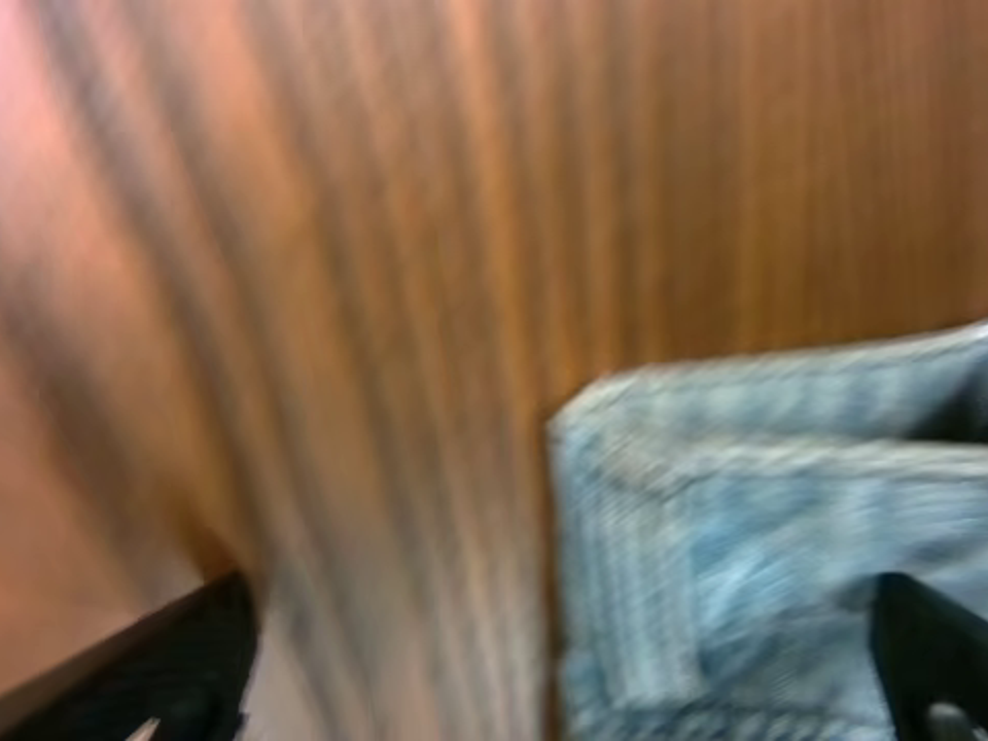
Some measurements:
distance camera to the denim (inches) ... 4.7
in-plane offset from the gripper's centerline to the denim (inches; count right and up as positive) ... +2.1, +0.4
